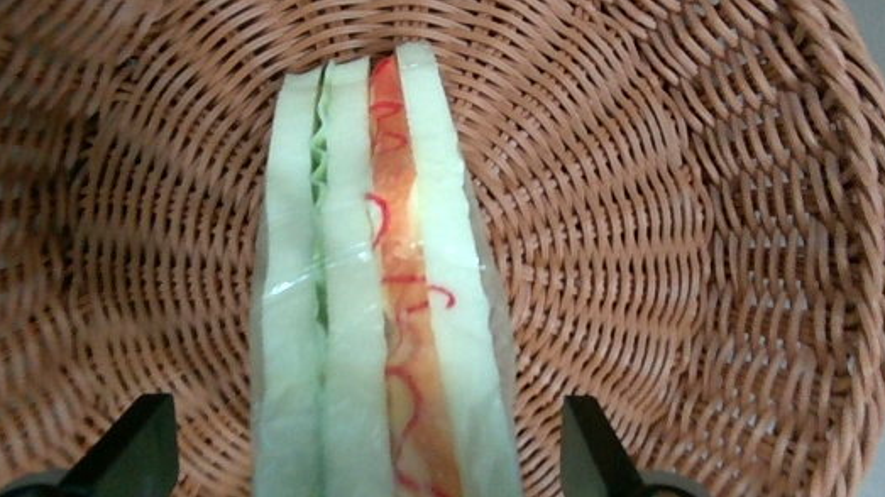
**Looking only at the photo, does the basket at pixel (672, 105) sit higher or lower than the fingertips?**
higher

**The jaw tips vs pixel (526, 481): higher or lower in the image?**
higher

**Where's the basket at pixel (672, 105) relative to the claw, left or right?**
right

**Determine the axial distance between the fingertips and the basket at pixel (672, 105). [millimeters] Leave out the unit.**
72

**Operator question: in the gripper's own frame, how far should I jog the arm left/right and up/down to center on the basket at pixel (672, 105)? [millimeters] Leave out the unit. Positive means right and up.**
(98, 72)

